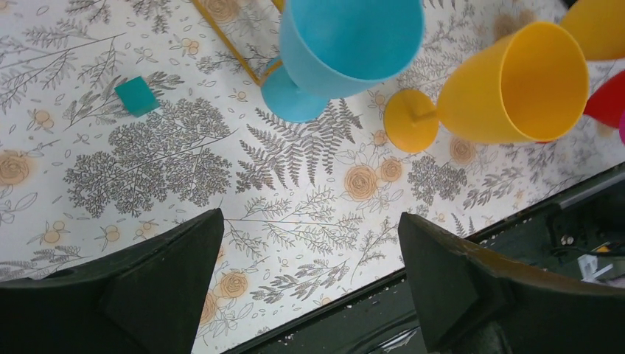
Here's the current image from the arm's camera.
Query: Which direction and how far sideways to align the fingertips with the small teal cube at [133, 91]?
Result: left by 6.1 inches
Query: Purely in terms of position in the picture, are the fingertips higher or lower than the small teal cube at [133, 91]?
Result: lower
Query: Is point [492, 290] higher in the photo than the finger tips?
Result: no
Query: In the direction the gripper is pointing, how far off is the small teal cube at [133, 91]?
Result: about 6.1 inches
